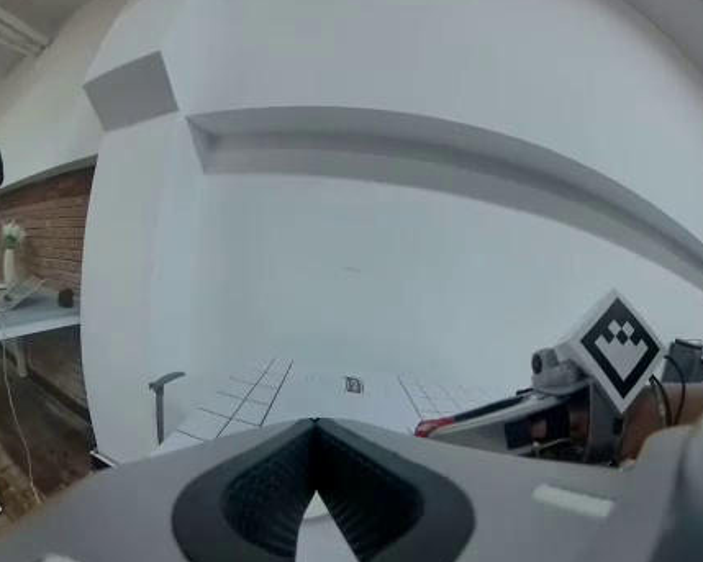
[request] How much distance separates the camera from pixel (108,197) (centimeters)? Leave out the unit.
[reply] 60.2
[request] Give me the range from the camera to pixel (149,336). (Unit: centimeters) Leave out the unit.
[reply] 60.0
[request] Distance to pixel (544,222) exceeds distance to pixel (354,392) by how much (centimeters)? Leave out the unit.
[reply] 25.4
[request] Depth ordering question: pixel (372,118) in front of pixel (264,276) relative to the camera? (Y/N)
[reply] Y
